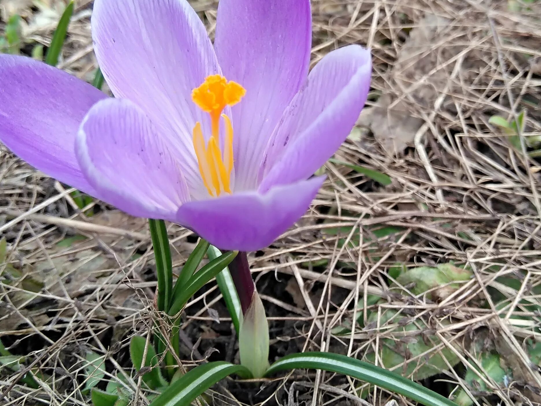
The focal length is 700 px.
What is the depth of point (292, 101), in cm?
12.4
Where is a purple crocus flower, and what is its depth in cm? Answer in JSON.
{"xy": [191, 103], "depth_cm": 13.3}
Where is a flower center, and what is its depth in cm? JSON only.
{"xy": [217, 144], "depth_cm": 12.2}
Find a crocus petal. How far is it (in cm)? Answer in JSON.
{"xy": [263, 46], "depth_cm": 12.9}
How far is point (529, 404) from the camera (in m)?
0.14
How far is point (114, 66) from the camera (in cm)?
12.6
